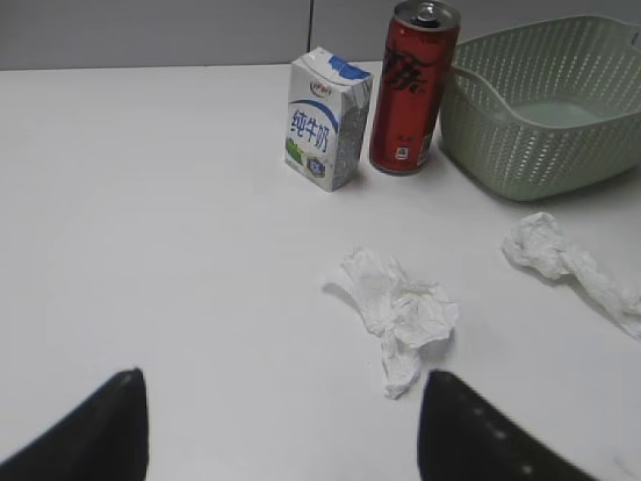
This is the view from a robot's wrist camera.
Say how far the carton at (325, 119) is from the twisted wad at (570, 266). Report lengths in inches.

The distance is about 9.1 in.

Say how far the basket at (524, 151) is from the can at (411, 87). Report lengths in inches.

The distance is about 4.2 in.

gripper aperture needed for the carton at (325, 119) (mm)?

Maybe 71 mm.

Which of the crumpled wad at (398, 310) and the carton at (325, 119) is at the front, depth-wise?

Should be the crumpled wad.

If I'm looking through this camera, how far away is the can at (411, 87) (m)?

0.488 m.

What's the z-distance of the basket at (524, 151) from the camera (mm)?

The camera is 472 mm from the basket at (524, 151).

